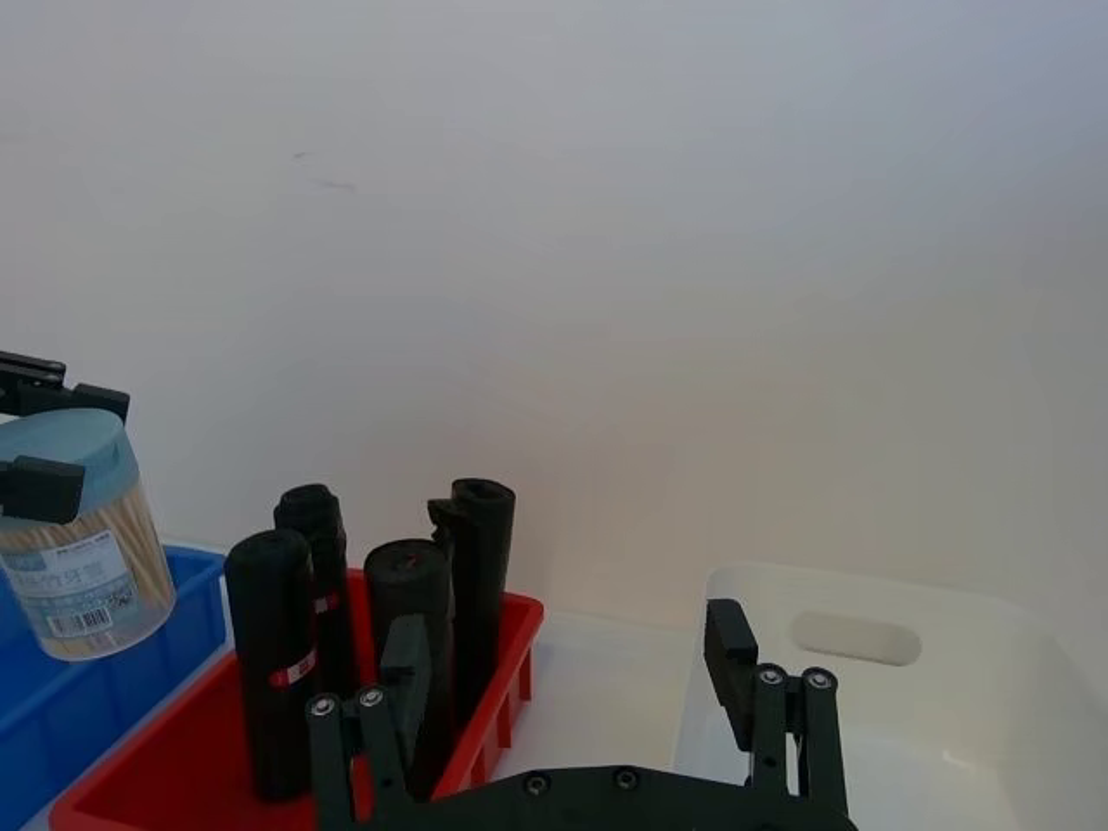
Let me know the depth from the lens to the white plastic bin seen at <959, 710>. 42.5 cm
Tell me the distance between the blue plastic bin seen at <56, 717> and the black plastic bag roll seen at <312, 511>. 18.9 cm
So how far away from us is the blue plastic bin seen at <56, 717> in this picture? 40.0 cm
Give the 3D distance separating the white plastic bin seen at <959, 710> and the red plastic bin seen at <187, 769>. 46.7 cm
